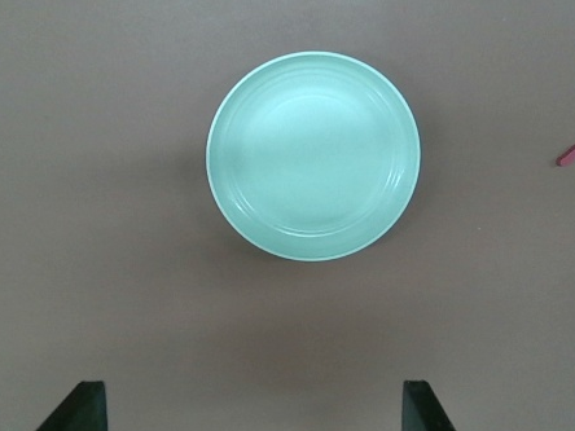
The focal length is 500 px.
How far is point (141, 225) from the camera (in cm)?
50.3
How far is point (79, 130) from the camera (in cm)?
47.4
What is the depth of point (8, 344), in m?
0.536
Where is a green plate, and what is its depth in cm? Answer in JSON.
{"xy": [314, 150], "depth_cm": 48.2}
